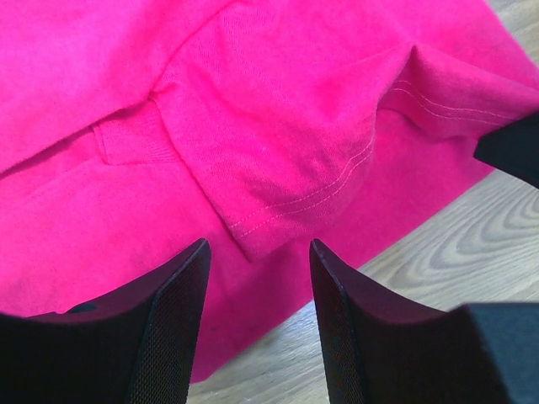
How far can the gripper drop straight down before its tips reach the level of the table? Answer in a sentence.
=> The drop is 1.9 centimetres.
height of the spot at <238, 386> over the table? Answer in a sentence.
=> It's 0.0 centimetres up.
